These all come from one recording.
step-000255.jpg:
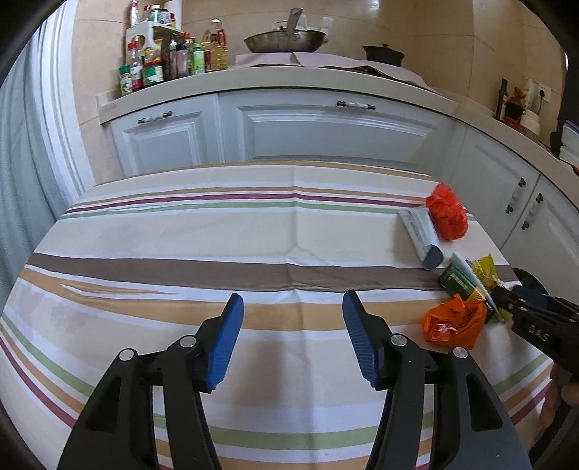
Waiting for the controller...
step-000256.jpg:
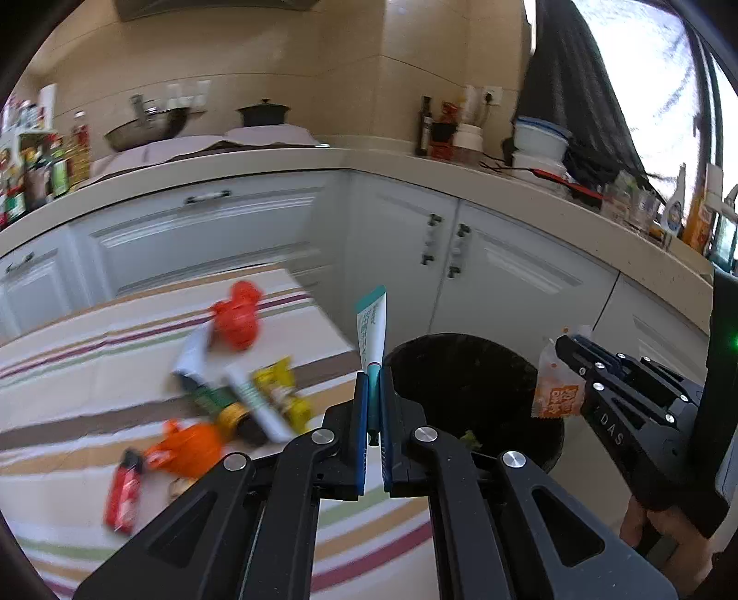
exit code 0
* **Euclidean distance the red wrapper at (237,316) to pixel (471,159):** 93.3 centimeters
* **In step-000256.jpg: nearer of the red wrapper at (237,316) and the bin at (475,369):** the red wrapper
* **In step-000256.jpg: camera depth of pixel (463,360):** 45.3 centimeters
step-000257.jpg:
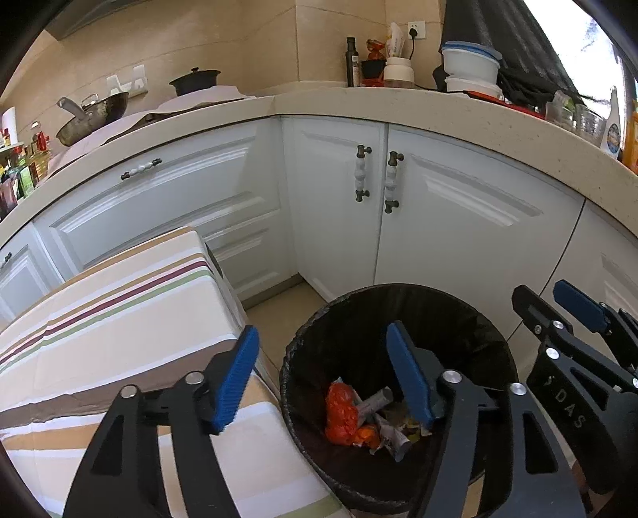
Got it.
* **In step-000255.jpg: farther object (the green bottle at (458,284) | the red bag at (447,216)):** the red bag
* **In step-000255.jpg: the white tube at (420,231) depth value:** 20.5 centimeters
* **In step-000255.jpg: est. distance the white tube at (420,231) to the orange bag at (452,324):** 10.8 centimeters
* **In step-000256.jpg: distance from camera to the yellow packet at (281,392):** 21.0 centimeters
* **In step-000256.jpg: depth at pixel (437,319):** 67.8 centimeters
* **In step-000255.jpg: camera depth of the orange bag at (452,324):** 12.5 centimeters
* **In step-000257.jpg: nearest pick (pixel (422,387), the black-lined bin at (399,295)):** pixel (422,387)
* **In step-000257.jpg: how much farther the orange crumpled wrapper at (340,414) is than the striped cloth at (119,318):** 10.4 centimeters
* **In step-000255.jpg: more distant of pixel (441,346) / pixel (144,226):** pixel (144,226)
